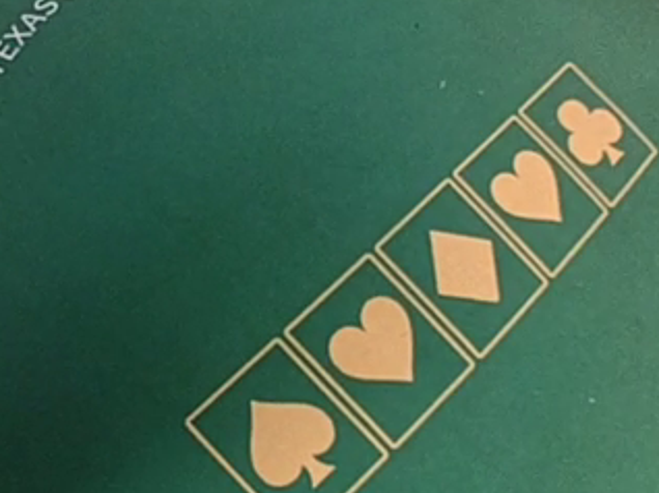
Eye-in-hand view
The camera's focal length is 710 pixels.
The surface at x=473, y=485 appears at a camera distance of 0.232 m.
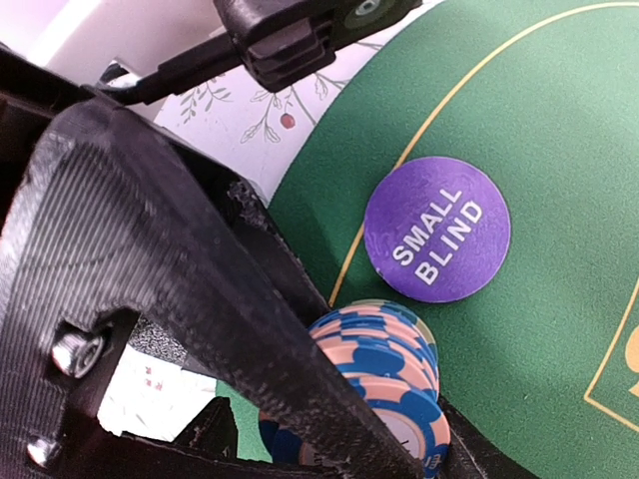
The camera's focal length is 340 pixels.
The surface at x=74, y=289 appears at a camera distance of 0.035 m.
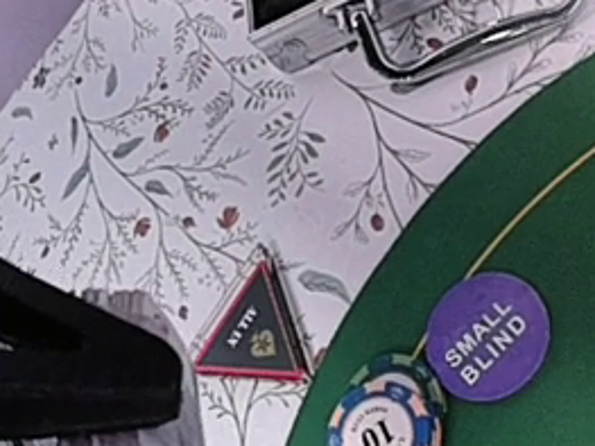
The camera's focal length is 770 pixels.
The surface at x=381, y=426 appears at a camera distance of 0.259 m.
